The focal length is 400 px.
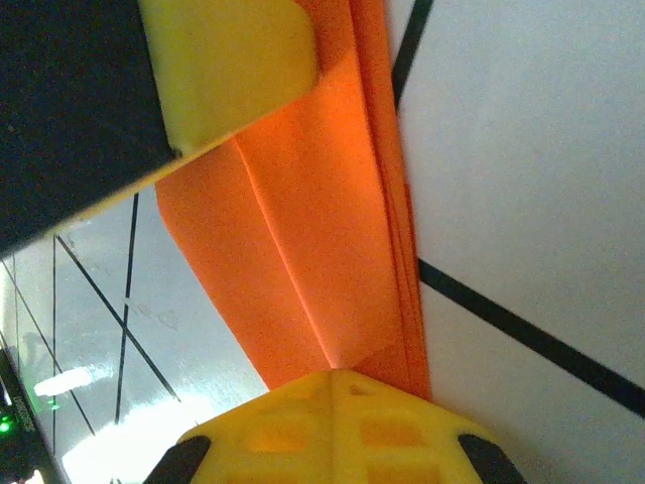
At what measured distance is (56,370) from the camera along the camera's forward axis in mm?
278

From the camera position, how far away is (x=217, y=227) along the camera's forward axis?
0.119 m

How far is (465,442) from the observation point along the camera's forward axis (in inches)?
2.37

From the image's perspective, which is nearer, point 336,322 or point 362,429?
point 362,429

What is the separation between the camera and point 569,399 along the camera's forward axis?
63 mm

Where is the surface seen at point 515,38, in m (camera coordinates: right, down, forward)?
(0.030, -0.032, 0.061)

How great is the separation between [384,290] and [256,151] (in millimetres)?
47

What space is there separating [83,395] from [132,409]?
7.8 centimetres

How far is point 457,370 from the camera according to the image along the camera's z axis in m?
0.075

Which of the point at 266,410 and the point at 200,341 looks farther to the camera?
the point at 200,341

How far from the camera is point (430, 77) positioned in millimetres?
71

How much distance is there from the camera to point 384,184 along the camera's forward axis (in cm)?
7.8

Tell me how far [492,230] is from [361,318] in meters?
0.033

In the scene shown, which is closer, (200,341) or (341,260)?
(341,260)

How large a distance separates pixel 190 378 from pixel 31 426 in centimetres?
31.2

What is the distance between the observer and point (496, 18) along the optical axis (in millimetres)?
62

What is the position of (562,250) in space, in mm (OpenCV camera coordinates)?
(37, 1, 60)

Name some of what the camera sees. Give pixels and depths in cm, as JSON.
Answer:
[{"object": "creased layers", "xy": [323, 251], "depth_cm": 9.1}]
